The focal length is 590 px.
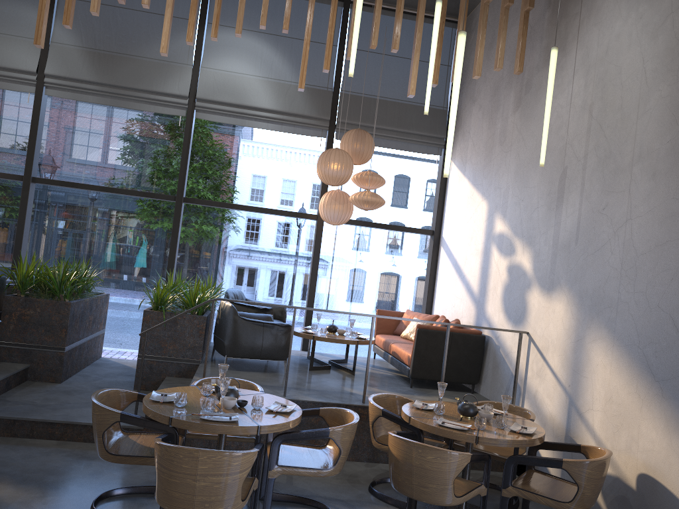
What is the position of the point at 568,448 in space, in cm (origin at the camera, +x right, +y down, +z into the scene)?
(170, 144, 437)

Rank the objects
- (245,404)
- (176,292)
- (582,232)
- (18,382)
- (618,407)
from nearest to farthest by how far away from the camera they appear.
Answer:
(245,404)
(618,407)
(582,232)
(18,382)
(176,292)

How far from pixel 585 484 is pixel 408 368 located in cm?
311

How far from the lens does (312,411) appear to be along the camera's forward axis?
4.47m

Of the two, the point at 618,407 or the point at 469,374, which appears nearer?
the point at 618,407

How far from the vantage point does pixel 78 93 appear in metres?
8.30

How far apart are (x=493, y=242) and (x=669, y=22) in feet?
10.4

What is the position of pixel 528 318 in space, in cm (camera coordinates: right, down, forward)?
(191, 65, 595)

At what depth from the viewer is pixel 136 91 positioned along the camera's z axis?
8.38 meters

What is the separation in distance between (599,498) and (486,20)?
4.73 meters

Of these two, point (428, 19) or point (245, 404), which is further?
point (428, 19)

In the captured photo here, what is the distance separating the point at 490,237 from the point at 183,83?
4.85 meters

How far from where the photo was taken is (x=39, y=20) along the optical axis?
558 centimetres

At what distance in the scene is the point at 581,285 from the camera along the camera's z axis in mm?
5081

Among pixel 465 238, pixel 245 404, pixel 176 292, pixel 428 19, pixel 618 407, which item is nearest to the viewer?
pixel 245 404

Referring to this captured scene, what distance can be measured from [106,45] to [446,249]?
224 inches

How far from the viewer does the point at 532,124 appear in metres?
6.40

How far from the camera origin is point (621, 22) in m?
4.97

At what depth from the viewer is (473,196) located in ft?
25.8

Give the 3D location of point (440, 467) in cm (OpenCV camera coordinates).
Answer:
(63, 133, 366)

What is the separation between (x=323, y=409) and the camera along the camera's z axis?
14.7 ft

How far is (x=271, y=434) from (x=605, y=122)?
3.78 m

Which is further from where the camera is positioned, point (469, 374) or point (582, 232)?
point (469, 374)
